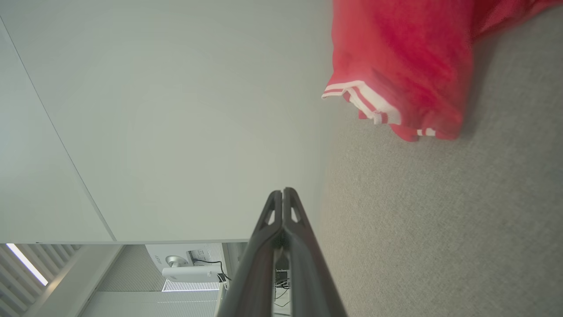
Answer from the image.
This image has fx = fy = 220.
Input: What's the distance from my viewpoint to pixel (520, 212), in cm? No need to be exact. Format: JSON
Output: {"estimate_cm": 11}
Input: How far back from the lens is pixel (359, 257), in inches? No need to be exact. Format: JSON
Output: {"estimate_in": 11}
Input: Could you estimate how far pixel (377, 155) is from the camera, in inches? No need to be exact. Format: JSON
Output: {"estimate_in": 10}
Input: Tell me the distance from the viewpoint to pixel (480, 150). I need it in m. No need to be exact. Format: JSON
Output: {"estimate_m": 0.13}
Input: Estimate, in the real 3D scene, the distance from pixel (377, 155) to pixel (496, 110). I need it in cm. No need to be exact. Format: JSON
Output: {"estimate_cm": 13}
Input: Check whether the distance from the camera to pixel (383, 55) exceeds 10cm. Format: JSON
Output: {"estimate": true}
